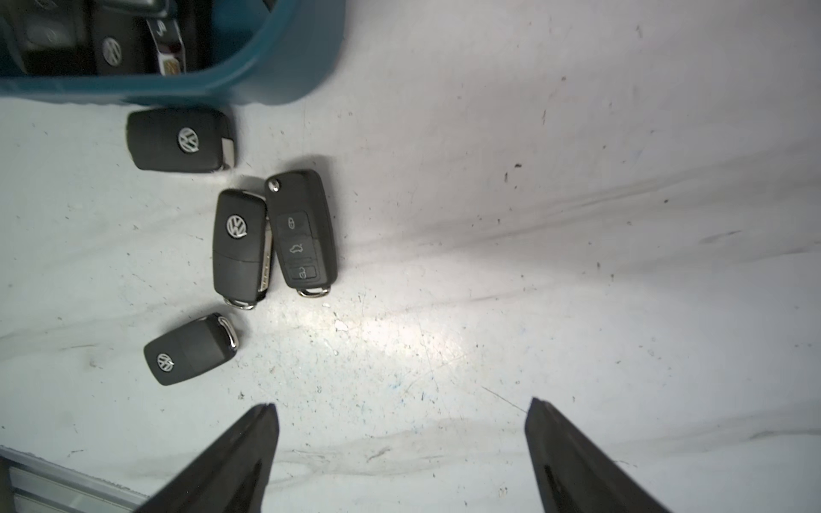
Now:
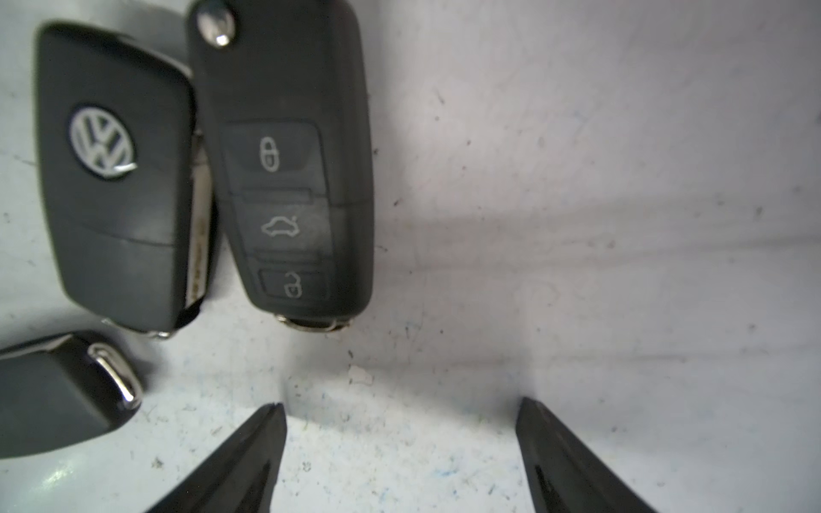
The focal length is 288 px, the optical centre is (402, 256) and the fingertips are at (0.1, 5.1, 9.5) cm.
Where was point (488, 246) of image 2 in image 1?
[387, 251]
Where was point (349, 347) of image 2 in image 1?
[334, 310]
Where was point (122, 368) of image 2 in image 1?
[231, 329]
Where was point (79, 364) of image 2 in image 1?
[214, 325]
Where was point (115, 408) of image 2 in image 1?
[227, 349]
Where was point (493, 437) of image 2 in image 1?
[415, 358]
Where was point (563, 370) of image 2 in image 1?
[439, 310]
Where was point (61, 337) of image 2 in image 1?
[204, 316]
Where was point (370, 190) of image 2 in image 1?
[331, 232]
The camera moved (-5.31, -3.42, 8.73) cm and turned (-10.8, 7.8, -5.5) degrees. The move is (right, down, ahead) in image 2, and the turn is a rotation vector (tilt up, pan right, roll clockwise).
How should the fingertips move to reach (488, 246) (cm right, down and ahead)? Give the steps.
Same point in image 1: (387, 251)
Lens distortion: small
Corrected for the turn = (387, 251) rotated by (10.8, -7.8, 5.5) degrees = (350, 192)
Disparity in x = 350 − 488 = -138 px
Pixels from centre = 350 − 402 = -52 px
Depth = (focal length × move right − pixels from centre × move ahead) ÷ disparity = (288 × (-5.31) − (-52) × 8.73) ÷ (-138) = (-1529.28 − (-453.96)) ÷ (-138) = -1075.32 ÷ (-138) = 7.8 cm
Right of the camera = (x − centre x) × depth ÷ focal length = (488 − 402) × 7.8 ÷ 288 = 2.3 cm
Down from the camera = (y − centre y) × depth ÷ focal length = (246 − 256) × 7.8 ÷ 288 = -0.3 cm
From the fingertips = (right, down, depth) − fingertips = (2.3, -0.3, 7.8) − (0.1, 5.1, 9.5) = (2.2, -5.4, -1.7) cm
Would the fingertips close on that exact spot? no
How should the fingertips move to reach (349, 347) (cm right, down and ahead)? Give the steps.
Same point in image 1: (334, 310)
Lens distortion: small
Corrected for the turn = (334, 310) rotated by (10.8, -7.8, 5.5) degrees = (290, 247)
Disparity in y = 247 − 347 = -100 px
Pixels from centre = 247 − 256 = -9 px
Depth = (focal length × move down − pixels from centre × move ahead) ÷ disparity = (288 × (-3.42) − (-9) × 8.73) ÷ (-100) = (-984.96 − (-78.57)) ÷ (-100) = -906.39 ÷ (-100) = 9.1 cm
Right of the camera ≈ -1.7 cm
Down from the camera ≈ 2.7 cm
From the fingertips = (right, down, depth) − fingertips = (-1.7, 2.7, 9.1) − (0.1, 5.1, 9.5) = (-1.8, -2.4, -0.4) cm
Would the fingertips close on that exact spot? no
